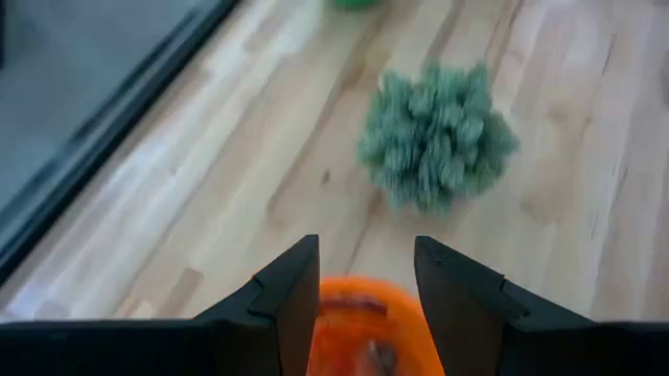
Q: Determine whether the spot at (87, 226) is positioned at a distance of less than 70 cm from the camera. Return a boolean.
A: True
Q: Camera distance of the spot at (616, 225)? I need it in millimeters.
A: About 363 mm.
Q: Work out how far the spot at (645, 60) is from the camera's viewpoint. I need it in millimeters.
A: About 449 mm.
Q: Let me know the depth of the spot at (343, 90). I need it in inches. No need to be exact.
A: About 18 in.
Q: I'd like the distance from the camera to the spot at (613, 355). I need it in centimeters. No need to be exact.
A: About 4 cm.
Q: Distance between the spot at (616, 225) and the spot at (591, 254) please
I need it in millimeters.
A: About 47 mm.
